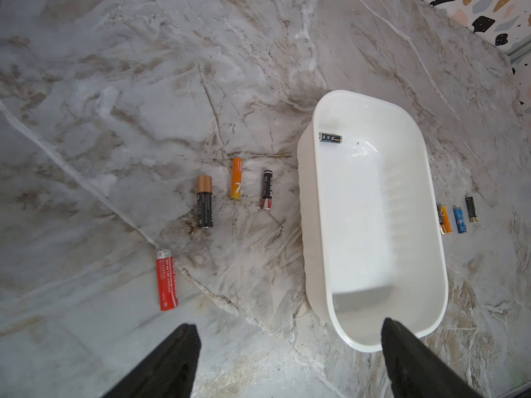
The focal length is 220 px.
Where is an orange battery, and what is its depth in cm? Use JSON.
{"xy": [235, 191], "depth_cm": 23.3}
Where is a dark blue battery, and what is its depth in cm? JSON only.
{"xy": [459, 216], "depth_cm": 38.2}
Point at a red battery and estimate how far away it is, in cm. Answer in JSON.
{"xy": [167, 281], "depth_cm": 19.4}
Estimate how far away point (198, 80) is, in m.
0.248
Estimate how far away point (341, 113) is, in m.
0.267
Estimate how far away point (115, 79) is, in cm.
21.5
